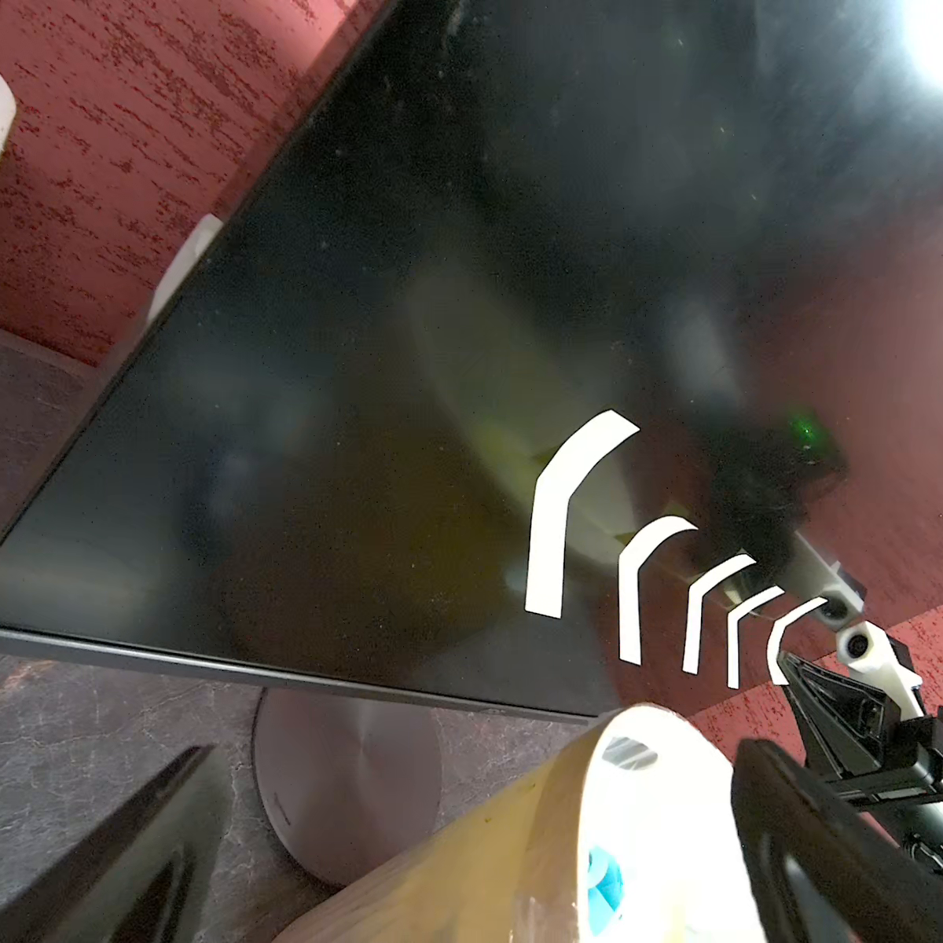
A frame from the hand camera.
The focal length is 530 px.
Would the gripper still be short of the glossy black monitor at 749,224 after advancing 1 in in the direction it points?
yes
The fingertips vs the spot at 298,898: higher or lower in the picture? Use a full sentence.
The fingertips are higher in the picture.
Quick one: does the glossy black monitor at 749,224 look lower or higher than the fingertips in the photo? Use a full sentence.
In the photo, the glossy black monitor at 749,224 appears higher than the fingertips.
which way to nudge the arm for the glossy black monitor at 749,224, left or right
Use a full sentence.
The side of the gripper that the glossy black monitor at 749,224 is on is the right.
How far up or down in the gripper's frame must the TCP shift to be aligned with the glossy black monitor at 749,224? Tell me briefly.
You'd move 3.1 in up.
